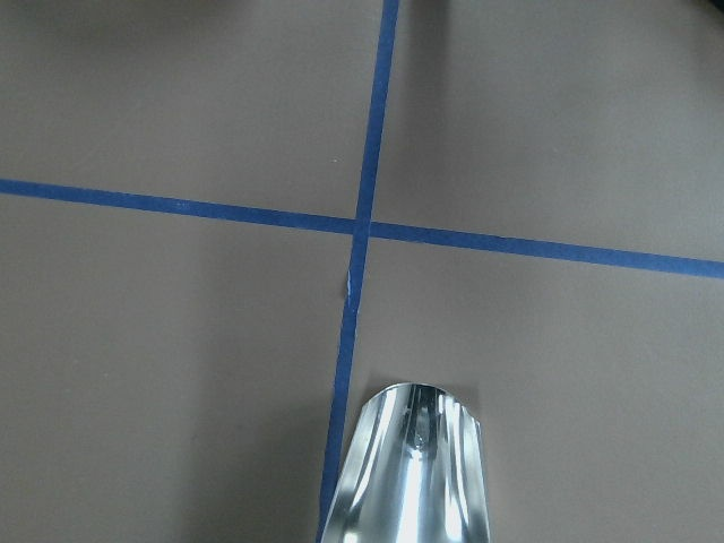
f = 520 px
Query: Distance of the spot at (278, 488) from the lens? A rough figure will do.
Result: 0.34m
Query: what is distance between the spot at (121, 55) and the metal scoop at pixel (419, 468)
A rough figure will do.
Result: 0.33m
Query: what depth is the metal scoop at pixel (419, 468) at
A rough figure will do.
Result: 0.31m
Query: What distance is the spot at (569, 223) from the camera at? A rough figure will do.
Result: 0.33m
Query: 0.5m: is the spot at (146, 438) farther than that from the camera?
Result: No
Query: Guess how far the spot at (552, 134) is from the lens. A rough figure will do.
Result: 0.33m
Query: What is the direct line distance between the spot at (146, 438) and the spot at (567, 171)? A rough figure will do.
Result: 0.32m
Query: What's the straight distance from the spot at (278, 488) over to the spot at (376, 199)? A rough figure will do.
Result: 0.20m
